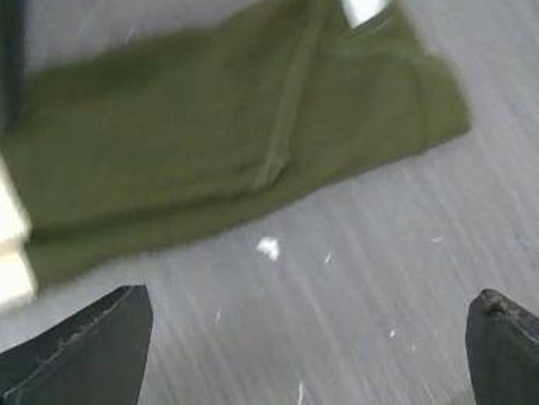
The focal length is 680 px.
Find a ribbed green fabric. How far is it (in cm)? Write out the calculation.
Position in the image: (179, 134)
Opposite edges: (187, 31), (261, 216)
Size in pixels = sqrt((261 - 187)^2 + (216 - 31)^2) = 199 px
True size: about 8.9 cm
Depth = focal length * true size / size in pixels = 680 * 8.9 / 199 = 30.4 cm
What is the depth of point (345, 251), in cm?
31.1
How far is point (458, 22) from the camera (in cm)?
35.8
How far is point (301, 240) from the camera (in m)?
0.306
